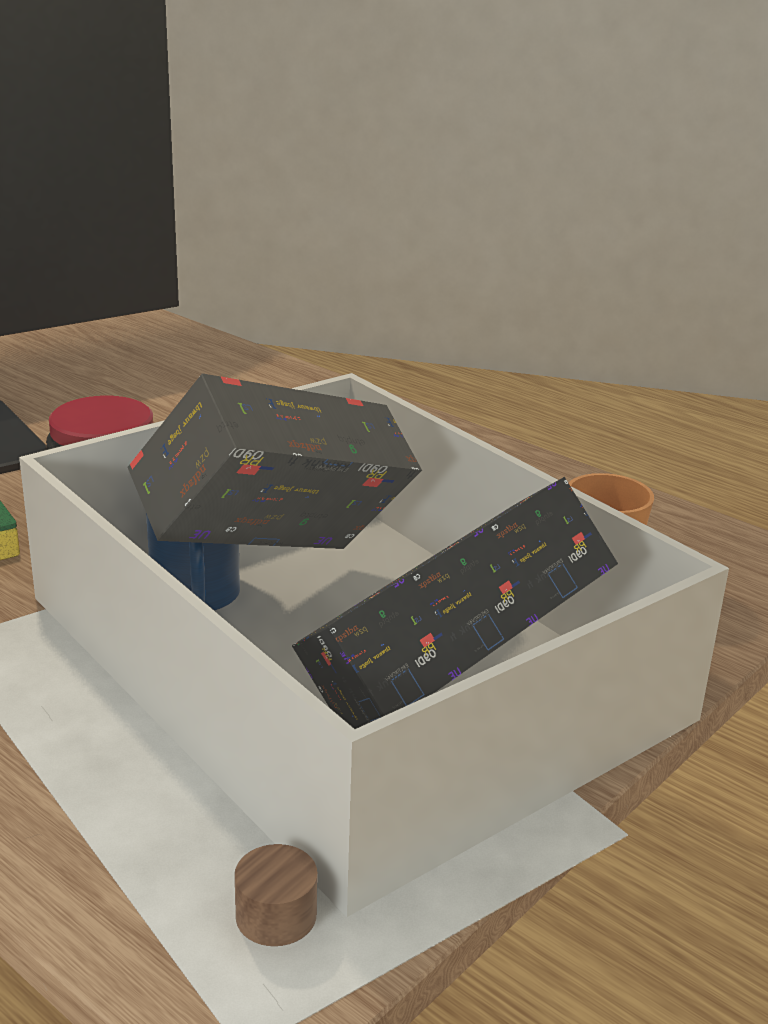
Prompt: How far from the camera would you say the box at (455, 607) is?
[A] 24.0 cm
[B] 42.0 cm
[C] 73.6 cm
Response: C

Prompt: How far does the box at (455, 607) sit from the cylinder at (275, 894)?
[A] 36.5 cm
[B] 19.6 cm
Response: B

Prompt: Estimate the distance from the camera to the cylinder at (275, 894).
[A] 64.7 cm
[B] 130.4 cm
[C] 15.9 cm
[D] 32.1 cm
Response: A

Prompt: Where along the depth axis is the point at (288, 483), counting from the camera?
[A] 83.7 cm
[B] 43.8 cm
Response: A

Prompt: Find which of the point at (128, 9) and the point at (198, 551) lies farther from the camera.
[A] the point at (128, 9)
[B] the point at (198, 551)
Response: A

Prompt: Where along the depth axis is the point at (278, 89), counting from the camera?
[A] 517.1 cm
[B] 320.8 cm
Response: B

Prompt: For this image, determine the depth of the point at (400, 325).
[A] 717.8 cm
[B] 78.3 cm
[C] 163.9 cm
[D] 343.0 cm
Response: D

